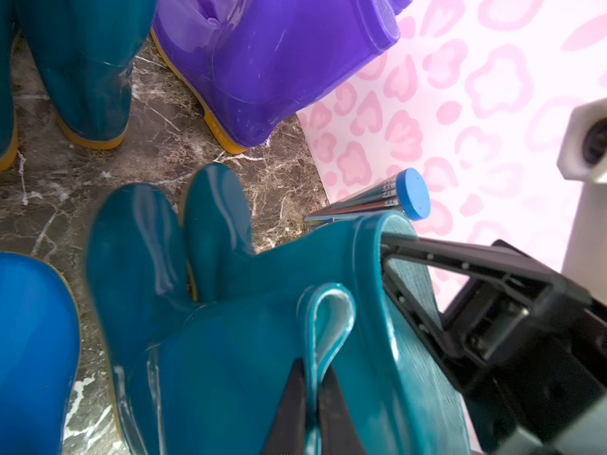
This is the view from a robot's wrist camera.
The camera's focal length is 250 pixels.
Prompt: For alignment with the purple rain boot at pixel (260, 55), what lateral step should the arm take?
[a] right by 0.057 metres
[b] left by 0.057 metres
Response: b

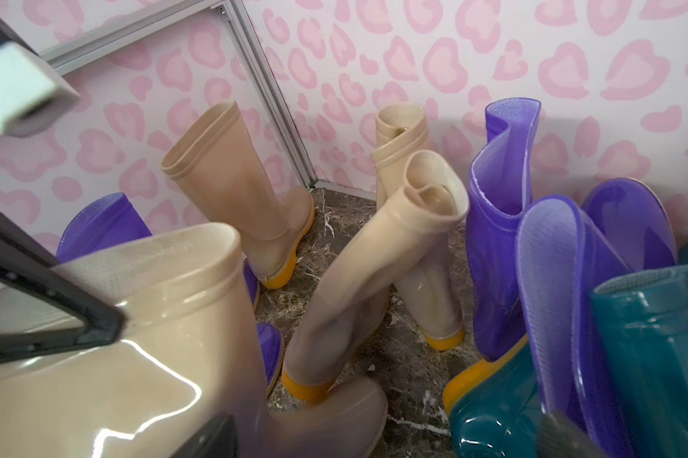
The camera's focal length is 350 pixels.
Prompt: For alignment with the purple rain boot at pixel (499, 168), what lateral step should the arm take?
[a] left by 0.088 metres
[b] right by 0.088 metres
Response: b

